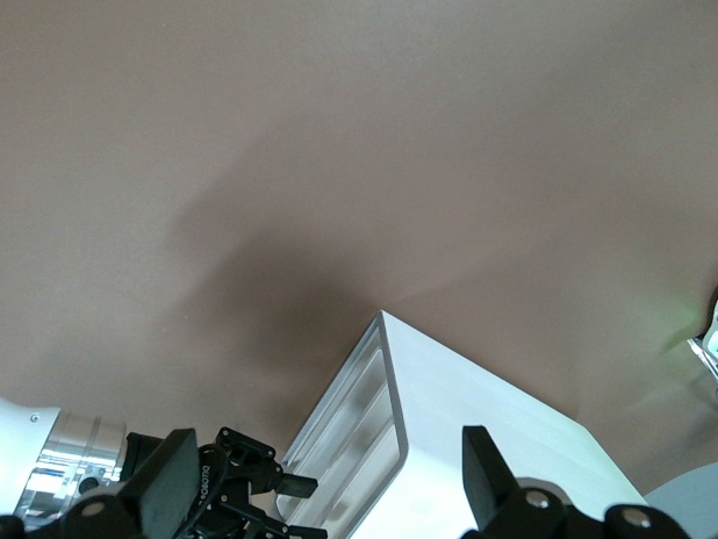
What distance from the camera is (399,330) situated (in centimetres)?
54.7

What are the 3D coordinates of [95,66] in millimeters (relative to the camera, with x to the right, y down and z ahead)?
(-289, -223, 489)

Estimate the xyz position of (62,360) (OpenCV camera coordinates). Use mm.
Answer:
(-399, 123, 599)

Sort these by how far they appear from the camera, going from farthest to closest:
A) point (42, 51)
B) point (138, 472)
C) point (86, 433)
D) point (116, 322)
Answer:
point (116, 322), point (42, 51), point (86, 433), point (138, 472)

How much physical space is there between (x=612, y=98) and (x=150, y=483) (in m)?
0.583

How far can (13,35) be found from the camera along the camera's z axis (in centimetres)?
47.8

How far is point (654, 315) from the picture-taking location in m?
0.599

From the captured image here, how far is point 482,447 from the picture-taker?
13.0 centimetres

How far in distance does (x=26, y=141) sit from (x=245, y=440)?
0.426 metres

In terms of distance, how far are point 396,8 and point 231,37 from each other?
0.592 ft

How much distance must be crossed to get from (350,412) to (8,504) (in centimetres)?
29.5

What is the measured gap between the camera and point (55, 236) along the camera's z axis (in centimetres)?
54.7

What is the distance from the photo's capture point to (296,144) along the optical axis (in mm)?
520

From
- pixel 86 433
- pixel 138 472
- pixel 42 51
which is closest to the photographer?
pixel 138 472

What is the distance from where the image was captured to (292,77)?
0.497 meters

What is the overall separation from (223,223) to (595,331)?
508mm

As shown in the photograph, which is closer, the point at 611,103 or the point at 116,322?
the point at 611,103

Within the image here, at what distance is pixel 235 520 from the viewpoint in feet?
1.200

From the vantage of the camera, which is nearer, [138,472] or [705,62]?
[138,472]

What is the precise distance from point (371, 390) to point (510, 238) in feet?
0.850

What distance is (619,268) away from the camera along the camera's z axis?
1.896ft

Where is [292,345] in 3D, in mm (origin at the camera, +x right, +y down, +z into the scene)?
(-89, 101, 600)
